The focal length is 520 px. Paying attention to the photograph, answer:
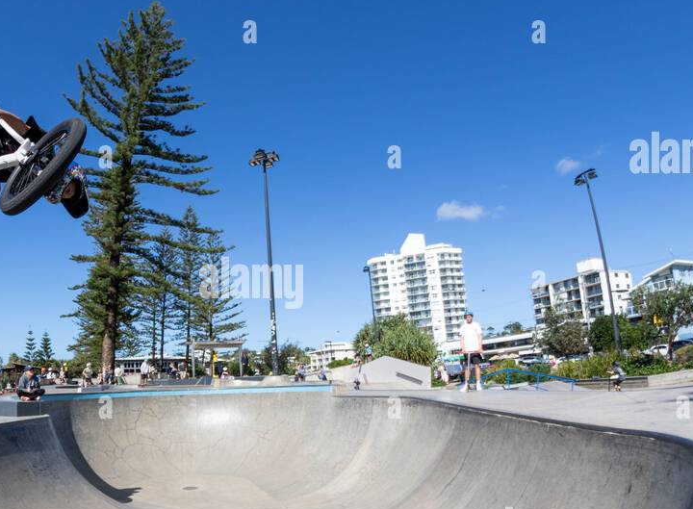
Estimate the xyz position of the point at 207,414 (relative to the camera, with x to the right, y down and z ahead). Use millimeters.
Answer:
(-3842, 4375, 13445)

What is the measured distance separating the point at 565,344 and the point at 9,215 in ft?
271

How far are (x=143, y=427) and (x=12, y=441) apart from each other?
5.53m

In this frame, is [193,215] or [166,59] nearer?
[166,59]

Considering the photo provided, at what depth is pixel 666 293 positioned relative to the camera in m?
73.9

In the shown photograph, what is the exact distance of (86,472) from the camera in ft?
29.1

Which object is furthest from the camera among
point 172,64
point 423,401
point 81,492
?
point 172,64

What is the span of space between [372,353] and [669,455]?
50.1 meters

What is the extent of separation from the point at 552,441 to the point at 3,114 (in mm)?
7024

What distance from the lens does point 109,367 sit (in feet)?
70.0

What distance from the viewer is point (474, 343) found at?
12.3 metres

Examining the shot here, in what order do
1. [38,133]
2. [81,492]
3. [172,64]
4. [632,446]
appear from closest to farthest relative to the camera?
[632,446] → [38,133] → [81,492] → [172,64]

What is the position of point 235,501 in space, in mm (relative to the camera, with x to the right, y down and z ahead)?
(-2004, 4453, 8699)

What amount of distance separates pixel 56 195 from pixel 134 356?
210 feet

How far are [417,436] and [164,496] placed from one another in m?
4.86

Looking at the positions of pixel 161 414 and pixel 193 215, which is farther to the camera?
pixel 193 215

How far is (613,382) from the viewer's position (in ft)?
48.3

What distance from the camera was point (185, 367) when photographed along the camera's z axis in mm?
47405

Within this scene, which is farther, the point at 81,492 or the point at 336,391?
the point at 336,391

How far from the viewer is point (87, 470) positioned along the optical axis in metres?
9.11

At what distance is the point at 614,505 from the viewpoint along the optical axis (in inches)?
175

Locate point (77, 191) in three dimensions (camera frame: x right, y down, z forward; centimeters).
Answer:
(-320, -75, 586)

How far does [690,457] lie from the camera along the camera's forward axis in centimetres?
398
